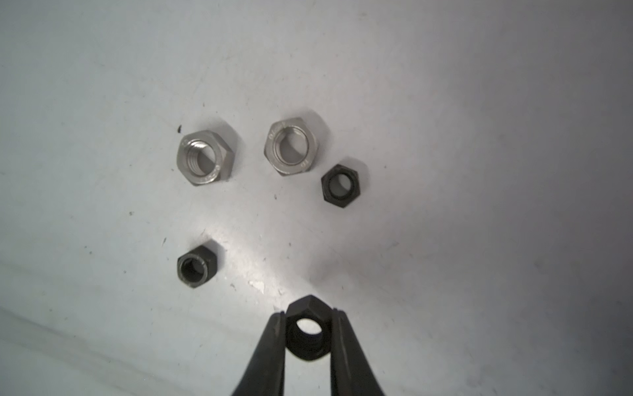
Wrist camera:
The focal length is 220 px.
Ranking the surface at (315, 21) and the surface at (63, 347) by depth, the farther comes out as the surface at (63, 347).
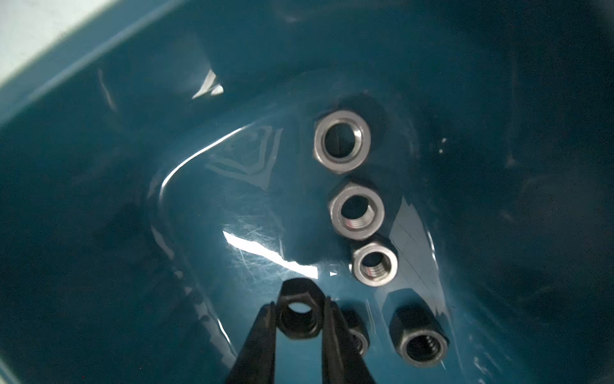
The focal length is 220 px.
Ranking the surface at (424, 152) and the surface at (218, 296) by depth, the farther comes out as the surface at (218, 296).
